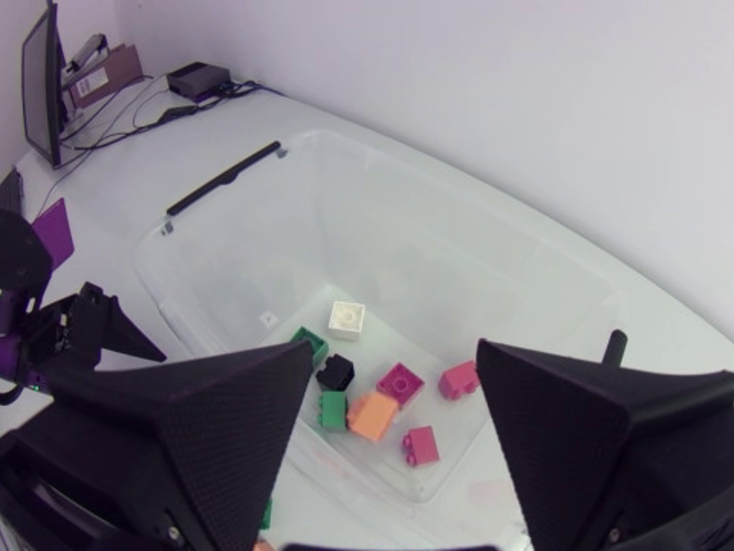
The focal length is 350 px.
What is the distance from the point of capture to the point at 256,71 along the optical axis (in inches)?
30.05

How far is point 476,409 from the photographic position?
305 mm

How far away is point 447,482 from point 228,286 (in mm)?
255

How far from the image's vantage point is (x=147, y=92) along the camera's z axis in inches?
34.40

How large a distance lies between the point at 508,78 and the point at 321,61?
0.388m

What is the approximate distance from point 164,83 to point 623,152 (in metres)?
1.279

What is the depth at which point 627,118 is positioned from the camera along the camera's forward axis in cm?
30.4

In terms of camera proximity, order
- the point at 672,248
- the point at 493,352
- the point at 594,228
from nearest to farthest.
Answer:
the point at 493,352
the point at 672,248
the point at 594,228

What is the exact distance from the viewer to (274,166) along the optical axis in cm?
26.0

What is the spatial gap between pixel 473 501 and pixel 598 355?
181 millimetres

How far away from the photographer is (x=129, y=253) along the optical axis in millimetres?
437

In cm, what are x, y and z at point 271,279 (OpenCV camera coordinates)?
(-9.0, 0.4, 32.1)

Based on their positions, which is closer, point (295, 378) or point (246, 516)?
point (246, 516)

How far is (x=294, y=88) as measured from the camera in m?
0.705

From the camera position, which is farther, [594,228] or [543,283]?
[594,228]

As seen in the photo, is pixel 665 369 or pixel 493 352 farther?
pixel 665 369

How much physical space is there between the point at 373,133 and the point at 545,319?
19.67 inches

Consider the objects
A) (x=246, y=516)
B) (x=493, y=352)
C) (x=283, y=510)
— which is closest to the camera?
(x=246, y=516)

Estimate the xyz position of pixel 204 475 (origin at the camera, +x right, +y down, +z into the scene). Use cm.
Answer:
(-3.2, 3.9, 5.4)

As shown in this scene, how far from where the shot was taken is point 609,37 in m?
0.255

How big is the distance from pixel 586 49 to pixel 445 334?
1.220 feet

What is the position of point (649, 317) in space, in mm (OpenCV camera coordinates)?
(373, 63, 350)

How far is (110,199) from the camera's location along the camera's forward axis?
0.521m
